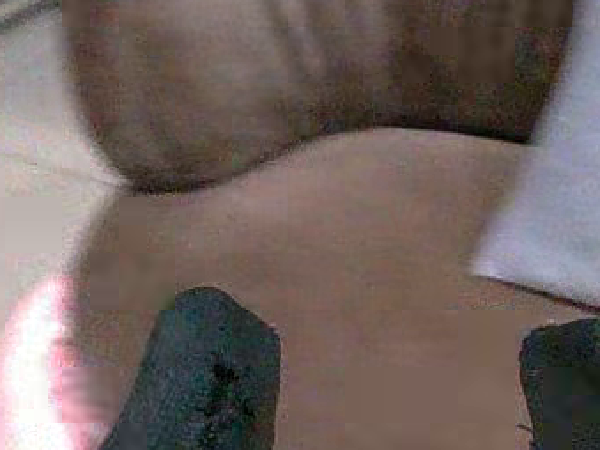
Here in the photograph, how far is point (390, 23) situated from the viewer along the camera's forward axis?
77.7 centimetres

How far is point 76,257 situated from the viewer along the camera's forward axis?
29.38 inches

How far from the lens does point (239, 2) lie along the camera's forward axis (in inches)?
28.12

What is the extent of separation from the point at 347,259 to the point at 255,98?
0.718ft

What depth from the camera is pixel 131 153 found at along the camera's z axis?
0.736 m

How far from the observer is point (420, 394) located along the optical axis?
0.536 metres

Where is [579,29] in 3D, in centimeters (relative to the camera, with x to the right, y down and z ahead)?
(23.3, -16.3, 59.9)

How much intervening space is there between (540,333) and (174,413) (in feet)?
0.181

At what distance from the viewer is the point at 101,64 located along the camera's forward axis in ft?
2.243

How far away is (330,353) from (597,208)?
23.6 centimetres

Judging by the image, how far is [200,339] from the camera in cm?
8.4

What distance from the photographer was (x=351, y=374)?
0.552m

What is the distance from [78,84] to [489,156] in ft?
1.410

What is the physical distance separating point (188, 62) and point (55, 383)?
0.323 metres

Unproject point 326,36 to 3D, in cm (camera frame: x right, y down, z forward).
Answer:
(2.9, -19.7, 77.2)

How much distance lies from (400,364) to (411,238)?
14.8cm

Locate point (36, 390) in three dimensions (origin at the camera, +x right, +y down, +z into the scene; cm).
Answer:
(-24.1, 15.2, 66.5)

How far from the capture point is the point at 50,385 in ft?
2.191
